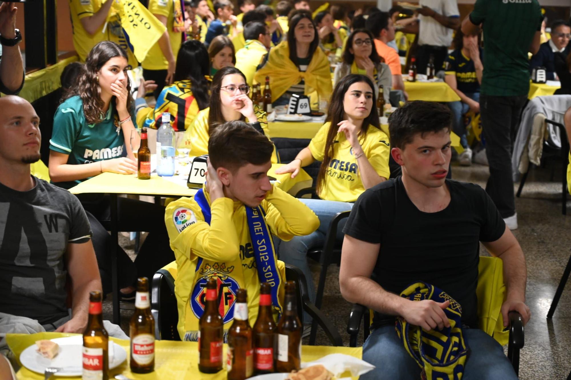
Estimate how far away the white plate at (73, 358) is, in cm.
315.8
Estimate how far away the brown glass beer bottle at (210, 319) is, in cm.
316.8
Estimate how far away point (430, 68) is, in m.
14.430
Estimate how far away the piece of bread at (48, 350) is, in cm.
318.9
